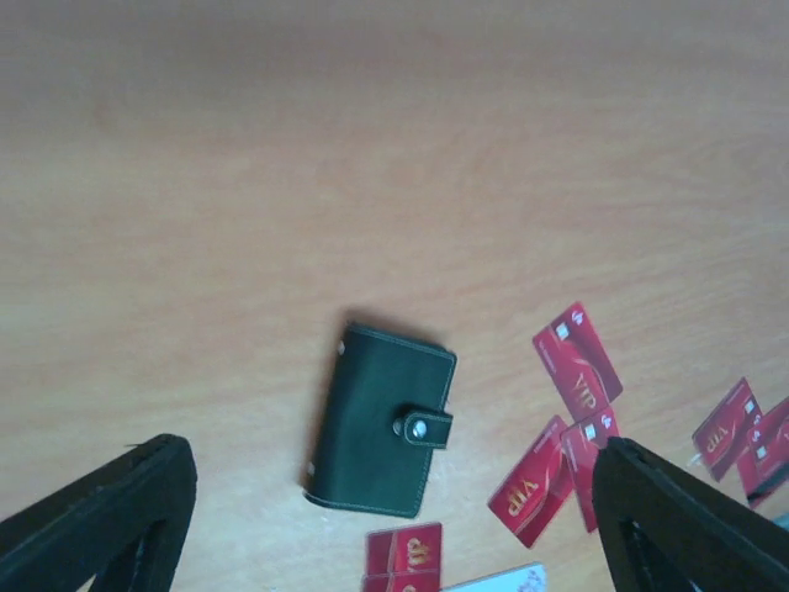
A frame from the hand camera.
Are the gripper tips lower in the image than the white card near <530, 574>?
No
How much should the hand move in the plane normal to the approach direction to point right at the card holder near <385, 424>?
Left: 0.6 cm and down: 12.4 cm
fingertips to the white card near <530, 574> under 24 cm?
No
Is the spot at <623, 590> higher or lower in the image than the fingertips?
Lower
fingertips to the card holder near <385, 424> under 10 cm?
No
